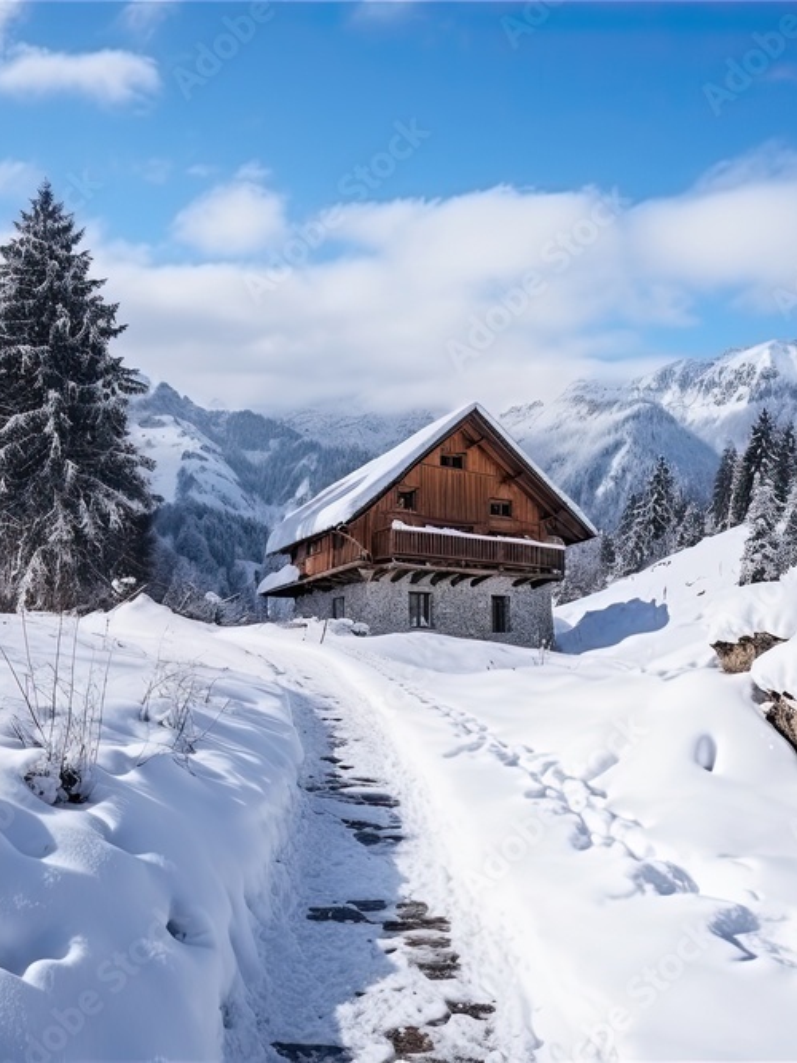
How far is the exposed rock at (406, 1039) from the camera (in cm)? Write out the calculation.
Opposite edges: (388, 1040), (428, 1035)
Real span ≈ 19.4 cm
Apparent span = sqrt((428 - 388)^2 + (1040 - 1035)^2) = 40 px
Focal length ≈ 760 px
Distance from the camera = focal length * real span / apparent span = 760 * 19.4 / 40 = 368.6 cm
